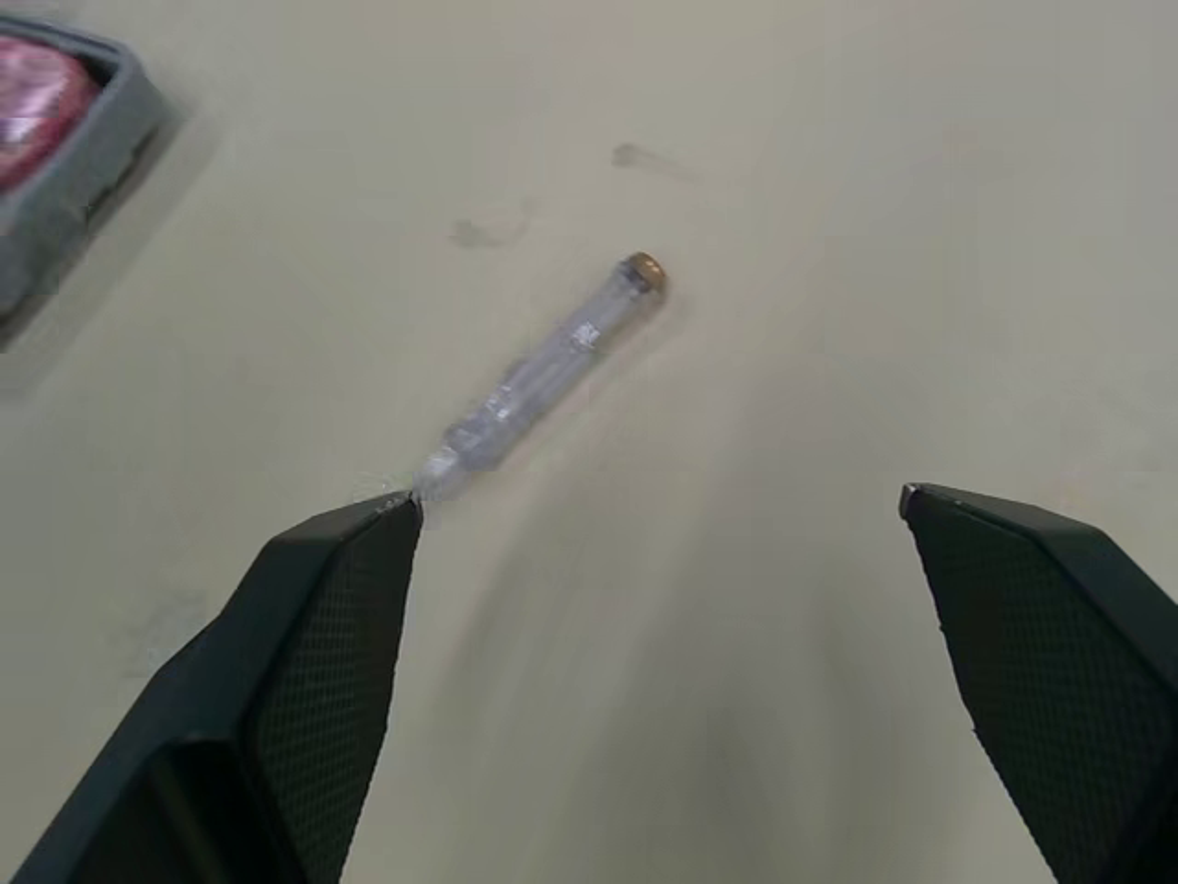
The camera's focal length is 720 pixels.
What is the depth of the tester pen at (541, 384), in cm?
19.5
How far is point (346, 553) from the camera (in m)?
0.07
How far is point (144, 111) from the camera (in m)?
0.22
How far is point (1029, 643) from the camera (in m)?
0.07
